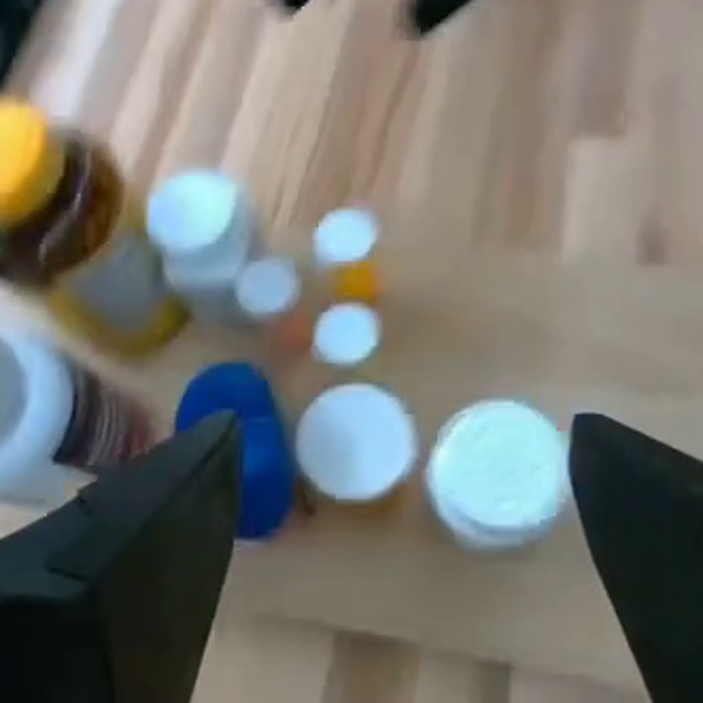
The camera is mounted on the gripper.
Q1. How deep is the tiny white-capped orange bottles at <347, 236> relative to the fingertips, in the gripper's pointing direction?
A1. 22.4 centimeters

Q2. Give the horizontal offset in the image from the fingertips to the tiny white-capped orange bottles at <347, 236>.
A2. Left by 1.6 centimeters

